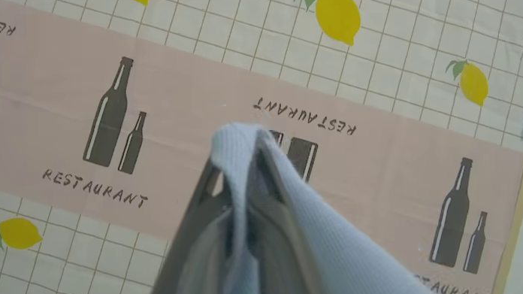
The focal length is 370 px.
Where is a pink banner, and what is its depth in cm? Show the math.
Location: (64, 110)
Endpoints: (132, 228), (183, 52)
Size in the image = sqrt((183 - 132)^2 + (228 - 52)^2) = 183 px
Real size: about 29.8 cm
Distance = focal length * real size / size in the image = 370 * 29.8 / 183 = 60.3 cm
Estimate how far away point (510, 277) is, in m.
0.77
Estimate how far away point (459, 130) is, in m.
0.62
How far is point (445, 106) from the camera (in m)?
0.62
